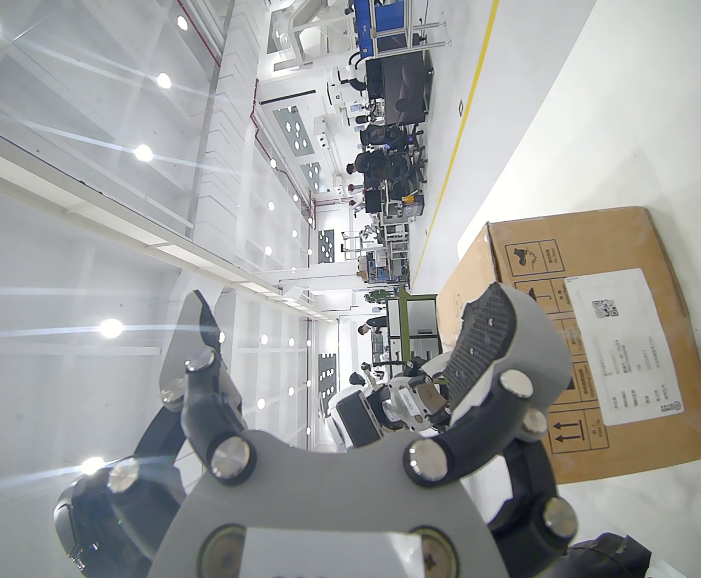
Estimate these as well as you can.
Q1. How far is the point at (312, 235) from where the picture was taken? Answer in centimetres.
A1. approx. 690.9 cm

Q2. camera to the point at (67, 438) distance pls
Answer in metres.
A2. approx. 2.970 m

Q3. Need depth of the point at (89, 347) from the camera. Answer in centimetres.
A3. approx. 331.7 cm

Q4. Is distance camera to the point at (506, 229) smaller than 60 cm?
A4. yes

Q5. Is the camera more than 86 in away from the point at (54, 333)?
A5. yes

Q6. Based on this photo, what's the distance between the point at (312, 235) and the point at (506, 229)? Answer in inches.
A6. approx. 267.8 in

